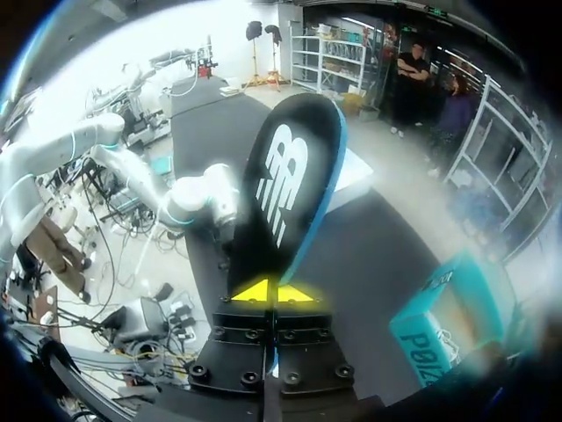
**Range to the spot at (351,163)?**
0.592 m.

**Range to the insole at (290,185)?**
0.109 m.

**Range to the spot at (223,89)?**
1.468 m.

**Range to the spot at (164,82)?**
2.654 m.

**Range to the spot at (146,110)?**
2.783 m.

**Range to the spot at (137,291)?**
1.094 m.

